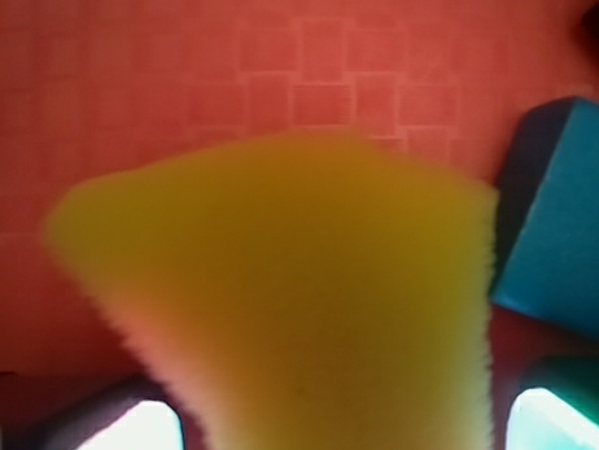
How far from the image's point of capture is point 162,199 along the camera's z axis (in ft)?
0.272

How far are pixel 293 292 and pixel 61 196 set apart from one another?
4.9cm

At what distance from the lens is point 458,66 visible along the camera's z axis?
0.080 metres

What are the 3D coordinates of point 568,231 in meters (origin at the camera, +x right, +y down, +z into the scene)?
(0.044, 0.001, 0.066)

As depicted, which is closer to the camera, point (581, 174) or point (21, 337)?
point (581, 174)

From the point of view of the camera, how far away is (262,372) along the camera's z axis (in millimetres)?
84

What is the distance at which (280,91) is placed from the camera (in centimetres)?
8.1

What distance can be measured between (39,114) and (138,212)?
0.027 meters

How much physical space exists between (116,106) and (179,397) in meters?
0.058

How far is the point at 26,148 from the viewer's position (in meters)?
0.083

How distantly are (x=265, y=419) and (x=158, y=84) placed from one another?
2.69 inches

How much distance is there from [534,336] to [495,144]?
39 mm

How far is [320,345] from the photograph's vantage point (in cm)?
8.3

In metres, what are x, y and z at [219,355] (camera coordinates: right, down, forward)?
(-0.016, 0.026, 0.084)

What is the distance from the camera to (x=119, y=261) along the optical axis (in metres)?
0.084

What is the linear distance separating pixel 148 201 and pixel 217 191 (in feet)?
0.044

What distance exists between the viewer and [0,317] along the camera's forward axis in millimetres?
86

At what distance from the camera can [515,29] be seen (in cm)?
7.9

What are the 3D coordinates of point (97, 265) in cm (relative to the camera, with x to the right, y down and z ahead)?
(-3.9, 0.8, 8.4)
